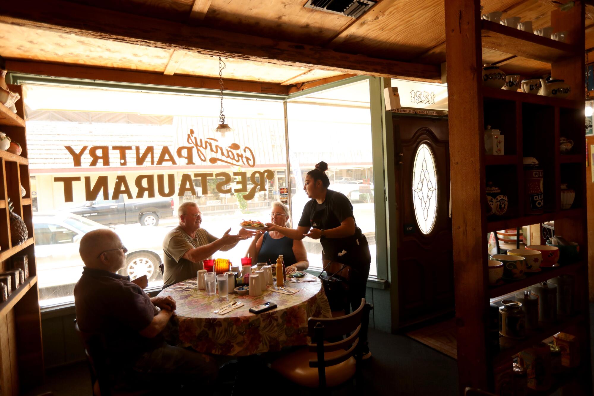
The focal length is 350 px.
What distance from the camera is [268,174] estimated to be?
4355 mm

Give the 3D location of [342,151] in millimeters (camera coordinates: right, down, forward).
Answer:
(529, -548, 4055)

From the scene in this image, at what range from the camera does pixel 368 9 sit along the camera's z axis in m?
2.17

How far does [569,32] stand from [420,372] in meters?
2.58

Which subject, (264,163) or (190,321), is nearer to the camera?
(190,321)

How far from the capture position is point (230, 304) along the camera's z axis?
2244mm

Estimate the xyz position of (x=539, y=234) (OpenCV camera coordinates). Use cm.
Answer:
(288, 43, 412)

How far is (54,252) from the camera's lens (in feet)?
10.6

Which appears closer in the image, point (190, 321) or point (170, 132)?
point (190, 321)

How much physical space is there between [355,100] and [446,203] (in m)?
1.55

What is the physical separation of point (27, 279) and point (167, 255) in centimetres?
103

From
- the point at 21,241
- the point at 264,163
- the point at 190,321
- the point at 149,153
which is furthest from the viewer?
the point at 264,163

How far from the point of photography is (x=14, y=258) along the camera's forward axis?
270 centimetres

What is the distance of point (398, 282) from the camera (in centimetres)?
357

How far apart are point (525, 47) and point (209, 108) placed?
308cm

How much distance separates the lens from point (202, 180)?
393cm

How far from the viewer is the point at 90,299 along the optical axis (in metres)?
1.80

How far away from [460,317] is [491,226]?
0.45 meters

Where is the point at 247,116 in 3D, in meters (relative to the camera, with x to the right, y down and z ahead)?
(-0.60, -0.99, 4.23)

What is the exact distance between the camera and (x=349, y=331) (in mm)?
1853

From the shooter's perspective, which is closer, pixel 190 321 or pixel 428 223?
pixel 190 321

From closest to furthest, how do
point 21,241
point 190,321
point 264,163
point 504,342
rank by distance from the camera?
point 504,342 → point 190,321 → point 21,241 → point 264,163

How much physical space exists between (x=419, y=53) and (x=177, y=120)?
2541 mm
